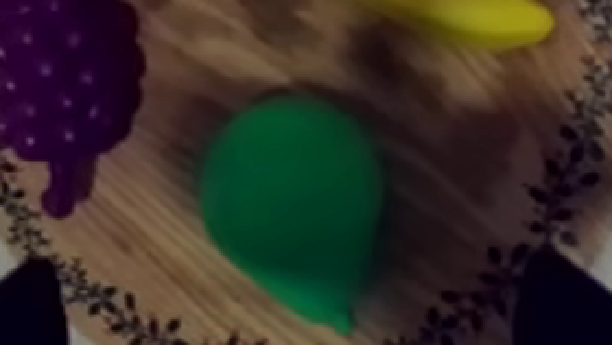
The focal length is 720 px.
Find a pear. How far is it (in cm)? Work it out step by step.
Position in the image: (290, 203)
Edge pixels: (262, 289), (324, 102)
Apparent span = √((324 − 262)² + (289 − 102)²) = 197 px
Actual span ≈ 6.4 cm
Depth = focal length × actual span ÷ apparent span = 720 × 6.4 ÷ 197 = 23.4 cm
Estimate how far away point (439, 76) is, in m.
0.257
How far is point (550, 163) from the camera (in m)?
0.244
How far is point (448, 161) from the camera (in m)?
0.258
